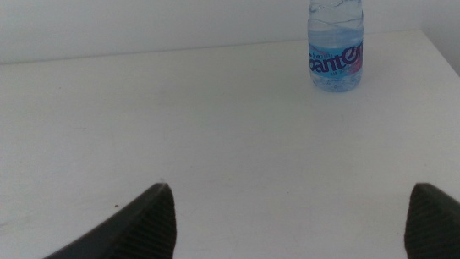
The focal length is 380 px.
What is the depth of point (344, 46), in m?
0.434
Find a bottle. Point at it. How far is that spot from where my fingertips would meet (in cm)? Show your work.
Where the fingertips would meet: pixel (288, 215), depth ≈ 11.9 cm
Bottle: pixel (335, 12), depth ≈ 41.9 cm
Forward = object depth − fingertip depth = 41.9 − 11.9 = 30.0 cm
Right of the fingertips ≈ 6.9 cm
Down from the fingertips ≈ -14.1 cm
Straight-line distance = √(forward² + right² + down²) = √(30.0² + 6.9² + (-14.1)²) = 33.9 cm
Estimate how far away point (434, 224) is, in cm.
10.0
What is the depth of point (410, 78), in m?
0.485
